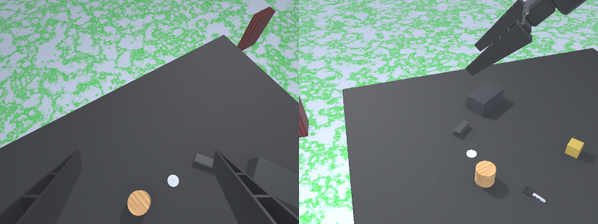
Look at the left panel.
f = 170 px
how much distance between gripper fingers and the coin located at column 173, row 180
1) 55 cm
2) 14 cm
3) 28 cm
3) 28 cm
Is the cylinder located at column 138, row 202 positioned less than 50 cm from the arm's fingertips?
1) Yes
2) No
1) Yes
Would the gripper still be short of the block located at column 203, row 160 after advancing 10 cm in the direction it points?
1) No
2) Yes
2) Yes
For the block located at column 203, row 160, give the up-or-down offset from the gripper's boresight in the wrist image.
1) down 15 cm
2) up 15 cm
1) down 15 cm
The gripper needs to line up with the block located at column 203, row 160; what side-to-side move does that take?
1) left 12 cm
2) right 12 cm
2) right 12 cm
